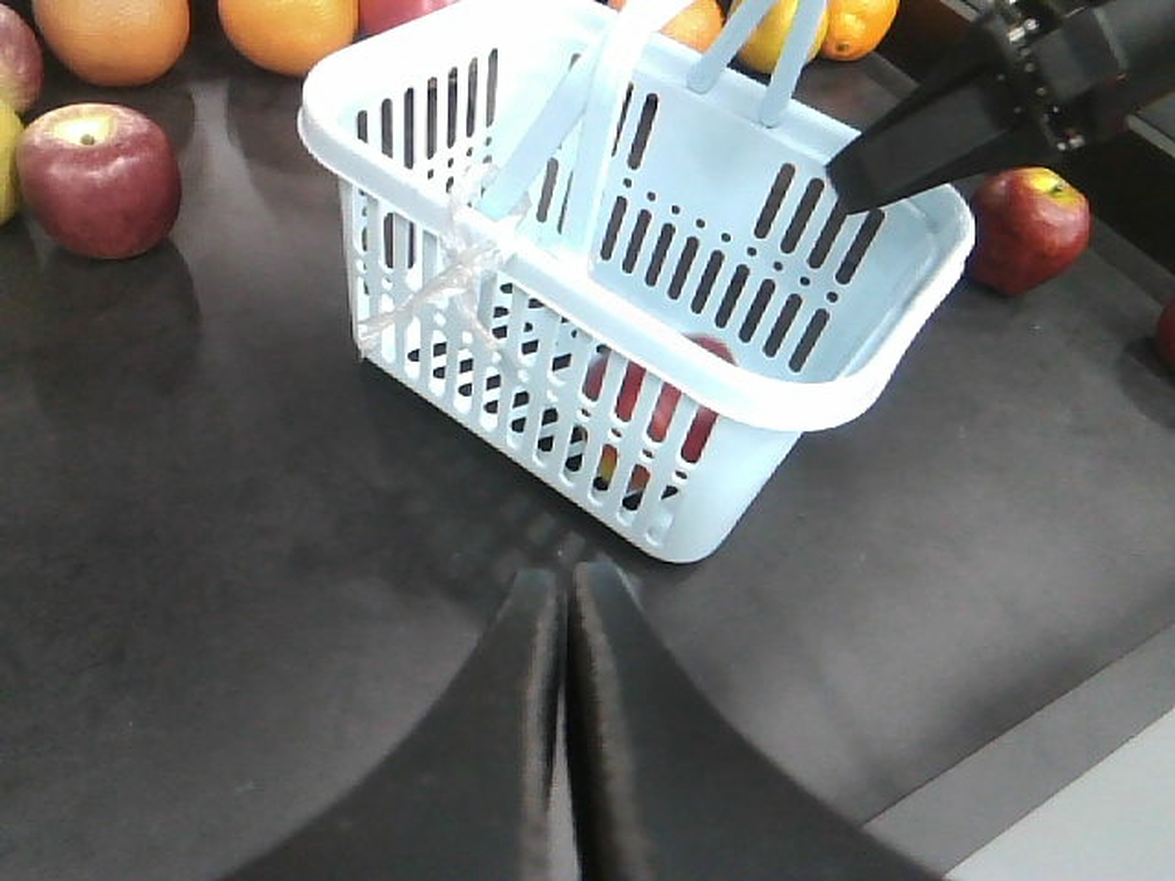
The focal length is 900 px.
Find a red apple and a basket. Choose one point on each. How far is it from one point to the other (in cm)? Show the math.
Red apple: at (96, 164), depth ≈ 47.3 cm
Basket: at (577, 197), depth ≈ 32.1 cm
Gap across the image ≈ 24.7 cm
Depth gap = 47.3 − 32.1 = 15.2 cm
Total distance = √(gap across the image² + depth gap²) = √(24.7² + 15.2²) = 29.0 cm
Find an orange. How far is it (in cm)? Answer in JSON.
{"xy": [112, 41], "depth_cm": 58.0}
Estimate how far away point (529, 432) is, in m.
0.434
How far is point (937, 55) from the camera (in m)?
0.811
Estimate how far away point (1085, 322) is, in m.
0.631
